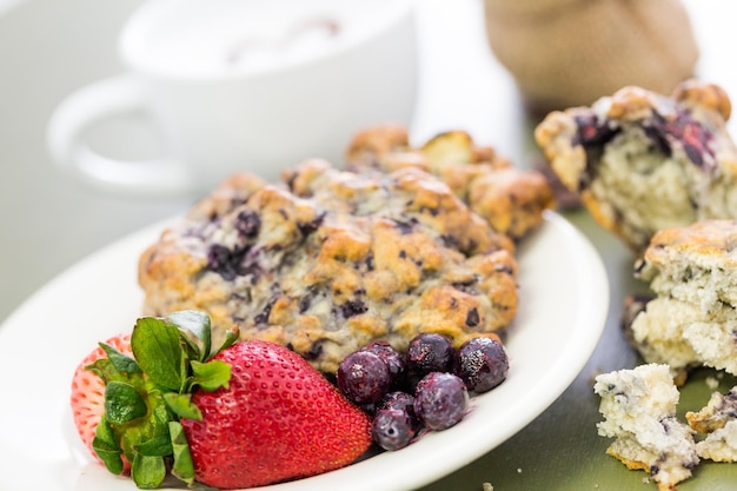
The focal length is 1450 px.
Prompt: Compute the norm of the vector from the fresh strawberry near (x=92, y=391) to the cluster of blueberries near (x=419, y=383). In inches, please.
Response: about 2.8 in

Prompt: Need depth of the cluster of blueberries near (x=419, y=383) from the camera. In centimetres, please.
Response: about 31.1 cm

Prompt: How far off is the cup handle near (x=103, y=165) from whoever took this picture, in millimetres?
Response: about 487 mm

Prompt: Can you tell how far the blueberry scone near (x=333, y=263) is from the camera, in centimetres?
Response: about 33.7 cm

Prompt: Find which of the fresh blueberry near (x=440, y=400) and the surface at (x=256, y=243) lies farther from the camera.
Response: the surface at (x=256, y=243)

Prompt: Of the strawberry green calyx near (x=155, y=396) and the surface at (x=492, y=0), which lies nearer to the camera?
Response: the strawberry green calyx near (x=155, y=396)

